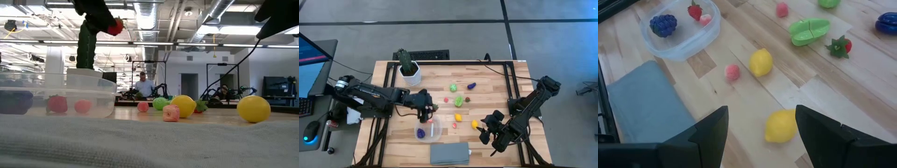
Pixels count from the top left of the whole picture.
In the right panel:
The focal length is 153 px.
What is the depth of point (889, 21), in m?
0.26
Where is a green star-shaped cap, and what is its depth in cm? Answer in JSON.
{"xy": [840, 46], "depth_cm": 25.7}
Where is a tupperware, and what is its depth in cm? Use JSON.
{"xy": [703, 34], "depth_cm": 31.7}
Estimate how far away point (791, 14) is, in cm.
34.5
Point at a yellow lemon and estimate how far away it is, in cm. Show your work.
Pixel: (761, 61)
Edge pixels: (755, 51), (766, 74)
Apparent span = √((766 - 755)² + (74 - 51)²) = 25 px
Physical span ≈ 4.6 cm
Distance from the camera = focal length · physical span / apparent span = 153 · 4.6 / 25 = 28.2 cm
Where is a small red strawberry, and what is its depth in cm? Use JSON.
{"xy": [695, 11], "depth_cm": 36.4}
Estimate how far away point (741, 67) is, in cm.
30.6
